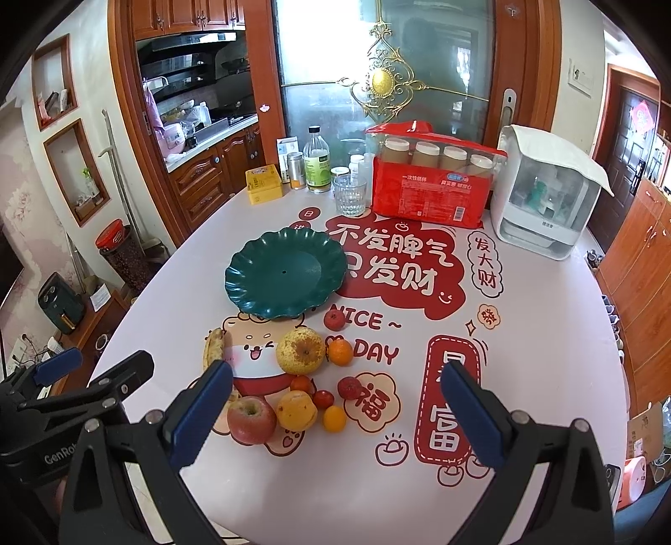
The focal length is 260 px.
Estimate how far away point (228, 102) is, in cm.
170.4
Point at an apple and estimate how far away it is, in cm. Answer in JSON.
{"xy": [252, 421], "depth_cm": 27.3}
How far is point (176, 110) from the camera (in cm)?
120.6
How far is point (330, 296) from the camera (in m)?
0.47
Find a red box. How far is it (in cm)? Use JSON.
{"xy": [411, 192], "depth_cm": 54.5}
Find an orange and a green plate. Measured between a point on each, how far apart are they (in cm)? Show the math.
Orange: pixel (341, 352), depth ≈ 35.6 cm
Green plate: pixel (283, 273), depth ≈ 50.1 cm
Offset in the image plane ≈ 16.5 cm
Depth offset = 50.1 - 35.6 = 14.5 cm
Straight-line distance = √(offset in the image plane² + depth offset²) = √(16.5² + 14.5²) = 22.0 cm
